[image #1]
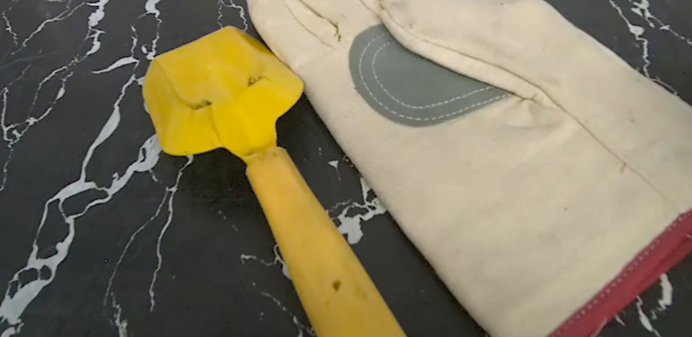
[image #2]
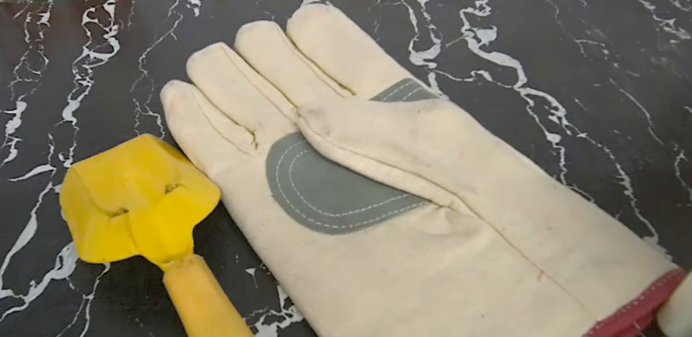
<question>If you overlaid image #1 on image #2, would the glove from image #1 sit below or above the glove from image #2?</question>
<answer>above</answer>
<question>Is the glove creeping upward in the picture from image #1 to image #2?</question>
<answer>no</answer>
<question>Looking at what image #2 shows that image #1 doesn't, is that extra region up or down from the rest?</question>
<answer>up</answer>
